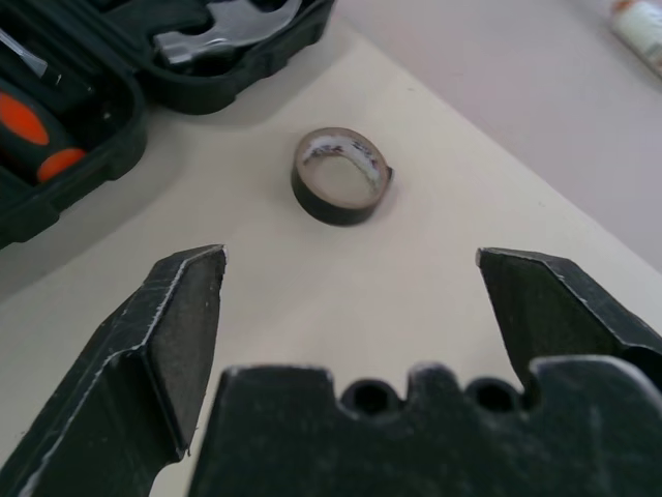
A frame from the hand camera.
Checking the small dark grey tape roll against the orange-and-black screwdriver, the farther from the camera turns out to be the small dark grey tape roll.
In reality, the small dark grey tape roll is 0.05m wide.
